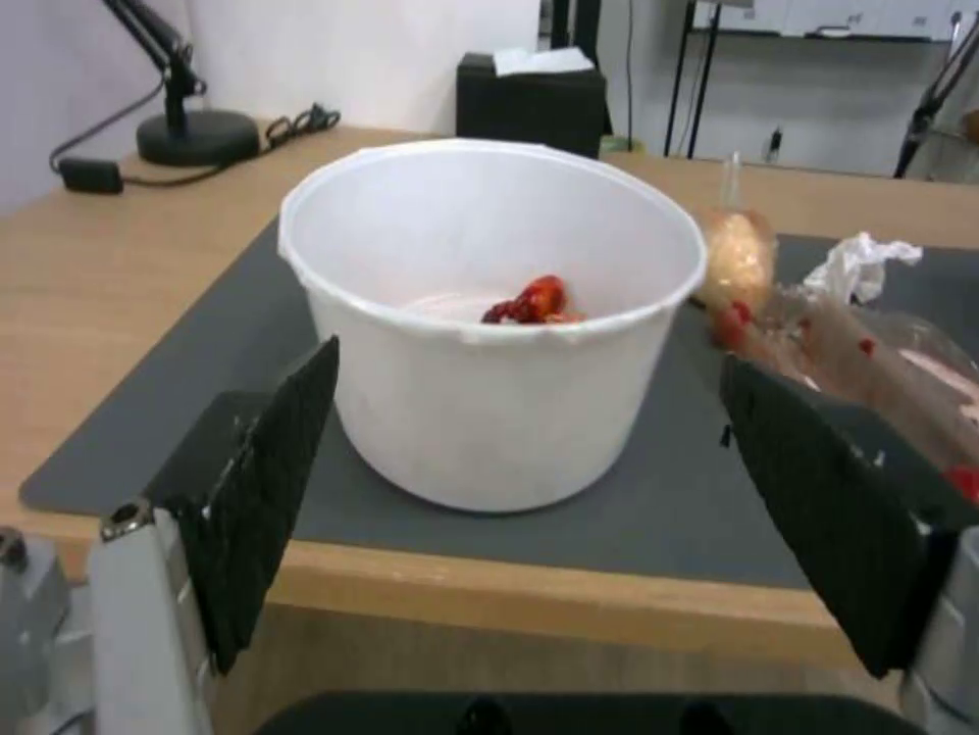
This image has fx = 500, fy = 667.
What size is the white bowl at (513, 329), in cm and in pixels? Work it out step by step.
Physical size ≈ 20.2 cm
Edges: (281, 220), (645, 392)
Size in pixels = √((645 − 281)² + (392 − 220)²) = 403 px
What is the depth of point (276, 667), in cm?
106.0
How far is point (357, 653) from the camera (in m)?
1.09
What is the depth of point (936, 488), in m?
0.08
